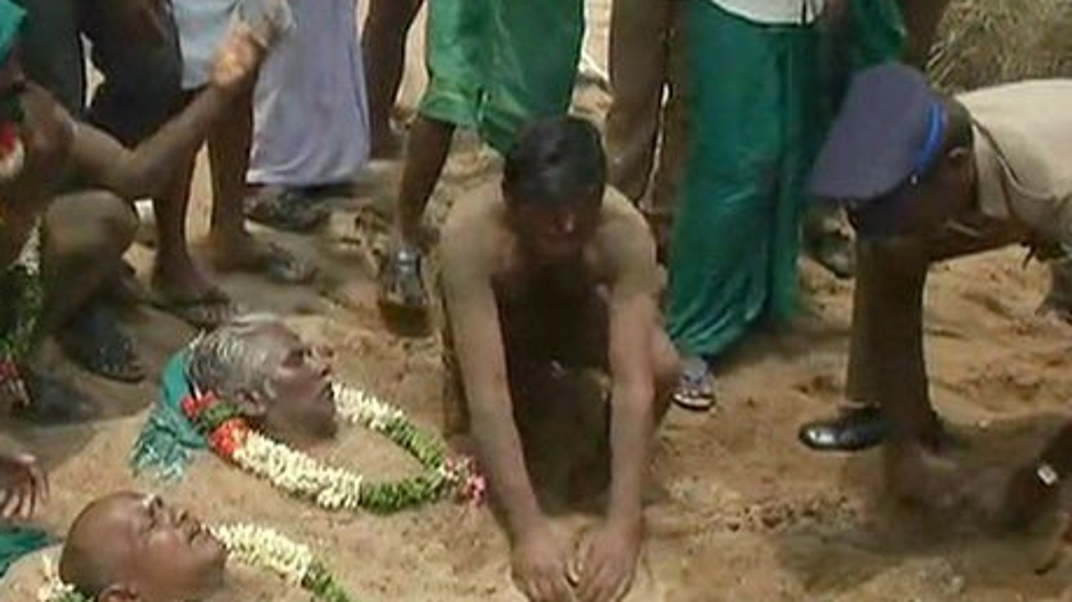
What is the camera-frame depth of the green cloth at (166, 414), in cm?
498.0
